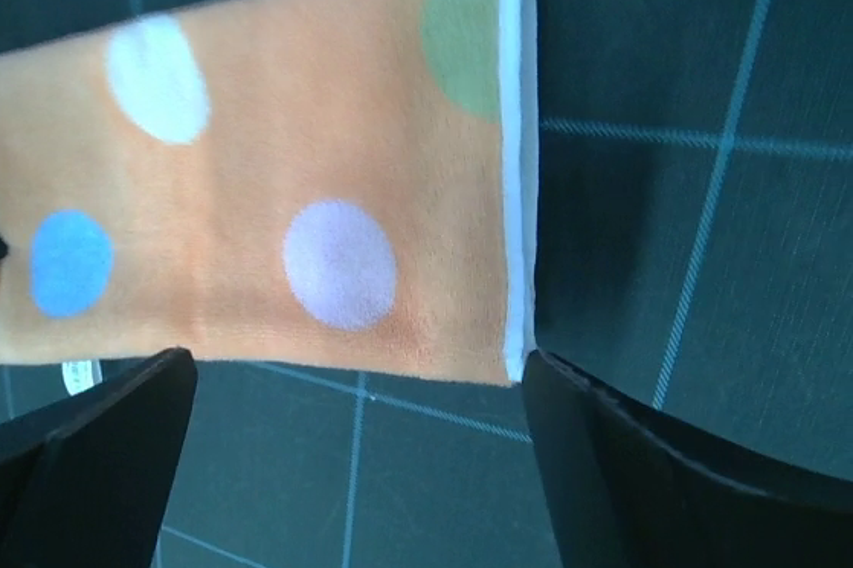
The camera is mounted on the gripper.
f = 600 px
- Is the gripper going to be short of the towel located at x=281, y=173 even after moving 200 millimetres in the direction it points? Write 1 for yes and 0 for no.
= 0
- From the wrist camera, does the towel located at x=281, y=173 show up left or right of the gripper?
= left
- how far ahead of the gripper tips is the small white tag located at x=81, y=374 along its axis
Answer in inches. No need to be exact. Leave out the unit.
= 3
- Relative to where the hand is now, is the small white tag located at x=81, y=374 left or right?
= left
